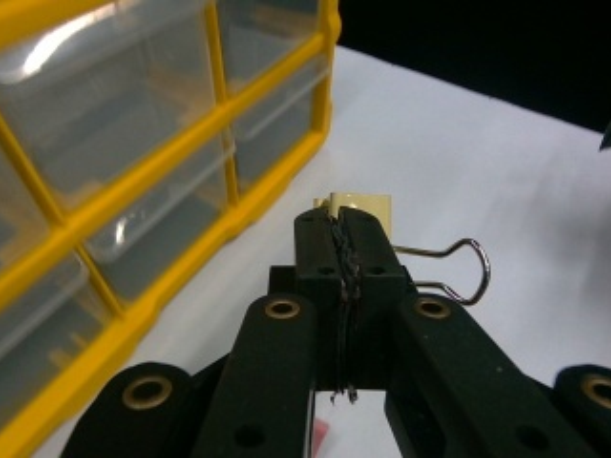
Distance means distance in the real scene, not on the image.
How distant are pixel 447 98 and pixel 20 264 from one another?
45.4 cm

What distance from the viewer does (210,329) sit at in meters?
0.291

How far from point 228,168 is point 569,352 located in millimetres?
277

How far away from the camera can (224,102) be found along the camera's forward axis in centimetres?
25.9

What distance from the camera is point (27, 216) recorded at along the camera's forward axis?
0.575 feet

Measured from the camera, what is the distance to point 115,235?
0.705 feet

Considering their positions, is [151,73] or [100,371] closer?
[151,73]

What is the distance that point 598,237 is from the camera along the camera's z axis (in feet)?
1.202

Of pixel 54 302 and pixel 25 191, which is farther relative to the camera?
pixel 54 302

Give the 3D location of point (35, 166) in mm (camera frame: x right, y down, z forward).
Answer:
(-113, -26, 169)

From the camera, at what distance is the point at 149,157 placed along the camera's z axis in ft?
0.740

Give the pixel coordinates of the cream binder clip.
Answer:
(358, 207)

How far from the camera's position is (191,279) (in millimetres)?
315

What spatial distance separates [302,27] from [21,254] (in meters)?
0.234

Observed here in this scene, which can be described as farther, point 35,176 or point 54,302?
point 54,302

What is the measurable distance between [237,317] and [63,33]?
0.673ft

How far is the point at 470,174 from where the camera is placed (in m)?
0.406

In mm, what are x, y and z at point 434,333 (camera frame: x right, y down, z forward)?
(21, 17, 68)
